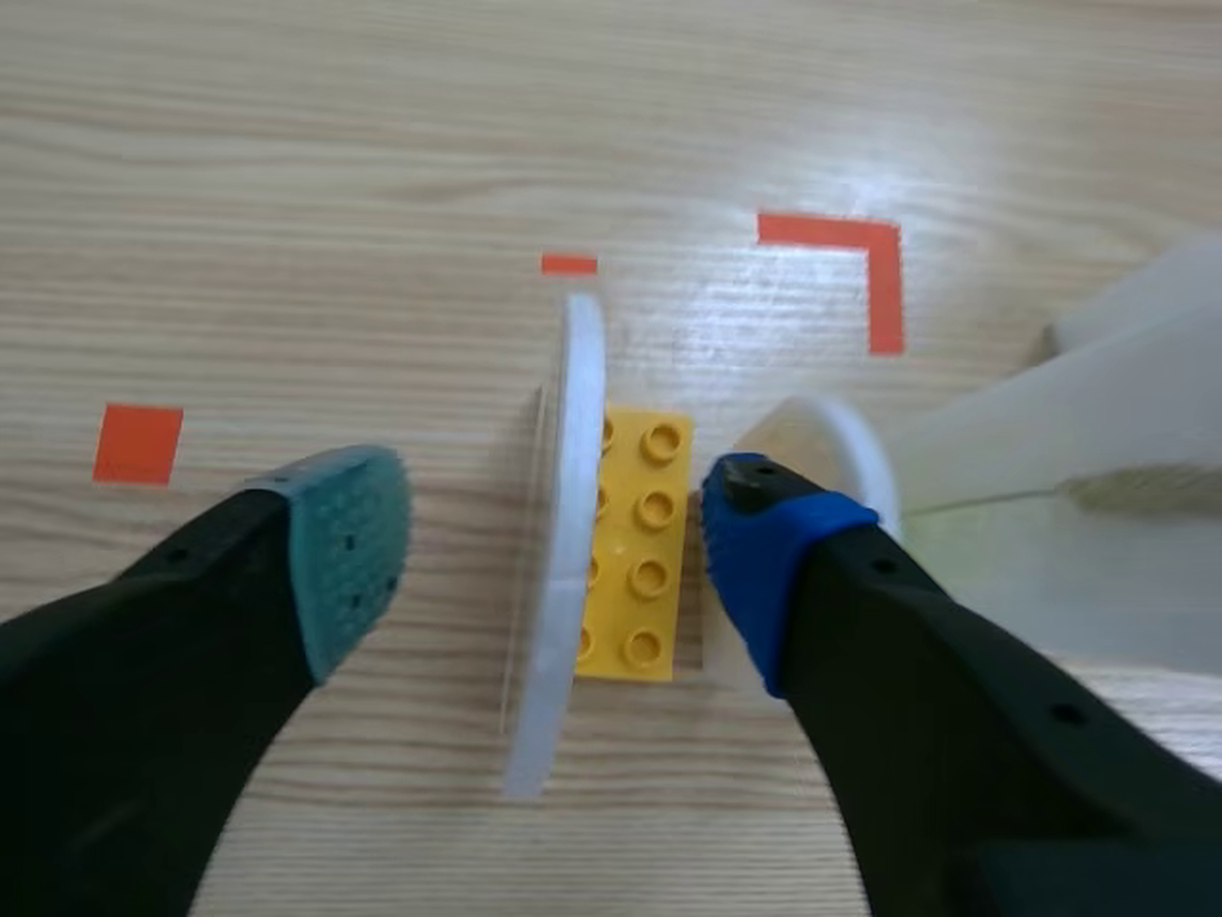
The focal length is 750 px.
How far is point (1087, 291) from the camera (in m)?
0.240
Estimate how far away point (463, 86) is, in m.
0.224
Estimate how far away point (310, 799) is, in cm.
18.6
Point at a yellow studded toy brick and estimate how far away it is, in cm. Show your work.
Position in the image: (631, 619)
Edges: (623, 677), (649, 411)
Apparent size = sqrt((649 - 623)**2 + (677 - 411)**2) = 267 px
True size ~ 6.7 cm
Depth = focal length * true size / apparent size = 750 * 6.7 / 267 = 18.8 cm
